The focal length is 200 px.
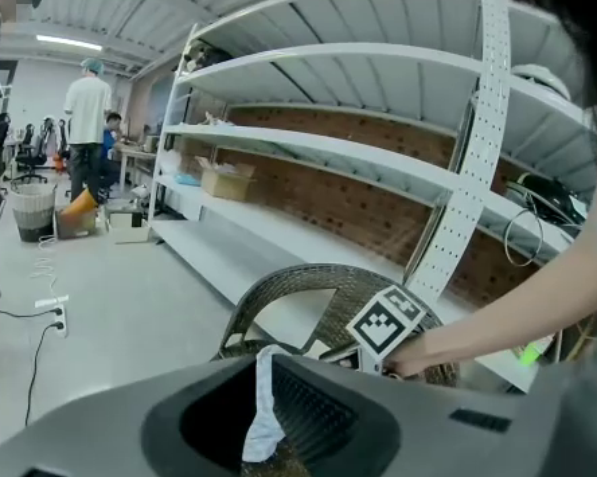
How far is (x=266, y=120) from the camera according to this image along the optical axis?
5.368 feet

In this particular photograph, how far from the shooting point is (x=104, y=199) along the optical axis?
1974mm

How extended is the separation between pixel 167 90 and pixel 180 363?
8.664 feet

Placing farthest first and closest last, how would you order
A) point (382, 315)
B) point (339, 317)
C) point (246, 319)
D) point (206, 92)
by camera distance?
point (206, 92), point (339, 317), point (246, 319), point (382, 315)

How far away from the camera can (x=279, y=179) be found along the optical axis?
5.314ft

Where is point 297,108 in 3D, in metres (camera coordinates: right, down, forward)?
(0.025, -1.019, 1.467)

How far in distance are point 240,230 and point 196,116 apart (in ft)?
5.315

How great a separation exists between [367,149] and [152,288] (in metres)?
1.352

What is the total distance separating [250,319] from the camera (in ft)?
1.723

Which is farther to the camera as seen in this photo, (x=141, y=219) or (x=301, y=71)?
(x=141, y=219)

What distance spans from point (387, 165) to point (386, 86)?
0.584 m

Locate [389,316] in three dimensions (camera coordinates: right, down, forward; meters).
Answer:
(0.123, 0.101, 0.255)

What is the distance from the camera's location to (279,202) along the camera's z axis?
164.0 centimetres

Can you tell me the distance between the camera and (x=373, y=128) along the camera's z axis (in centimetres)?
126.5

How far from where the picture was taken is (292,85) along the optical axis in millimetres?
1124

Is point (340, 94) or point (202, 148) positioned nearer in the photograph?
point (340, 94)

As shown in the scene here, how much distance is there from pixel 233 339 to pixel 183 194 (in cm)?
110.1

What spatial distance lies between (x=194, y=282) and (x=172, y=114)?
1472 millimetres

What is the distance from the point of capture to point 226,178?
3.962 feet

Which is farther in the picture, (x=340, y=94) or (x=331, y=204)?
(x=331, y=204)

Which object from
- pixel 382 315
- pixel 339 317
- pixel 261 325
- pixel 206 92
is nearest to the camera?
pixel 382 315

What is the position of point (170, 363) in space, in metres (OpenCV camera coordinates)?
(-0.536, 0.542, 0.662)

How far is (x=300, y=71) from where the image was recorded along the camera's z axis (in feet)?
3.167
